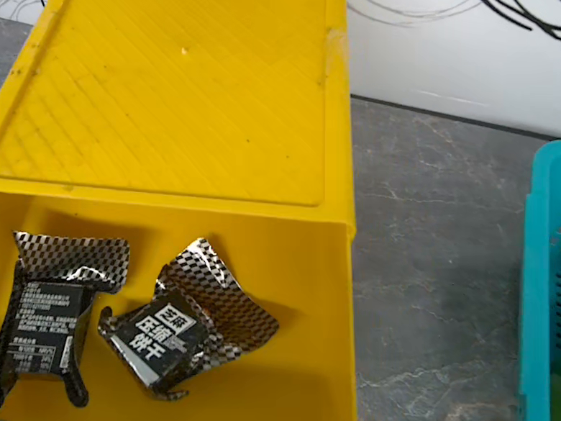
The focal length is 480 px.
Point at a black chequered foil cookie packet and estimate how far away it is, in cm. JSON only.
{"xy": [198, 325], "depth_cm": 23.5}
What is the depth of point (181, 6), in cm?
29.6
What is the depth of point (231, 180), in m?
0.224
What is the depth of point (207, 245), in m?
0.269
